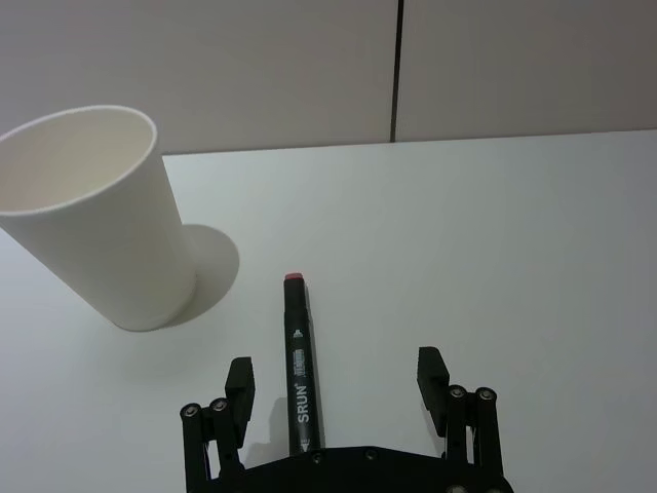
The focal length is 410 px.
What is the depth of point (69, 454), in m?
0.200
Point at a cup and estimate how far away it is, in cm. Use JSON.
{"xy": [87, 202], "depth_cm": 15.9}
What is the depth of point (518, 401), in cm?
20.3
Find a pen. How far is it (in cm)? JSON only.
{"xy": [302, 405], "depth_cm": 19.6}
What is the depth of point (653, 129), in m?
0.346
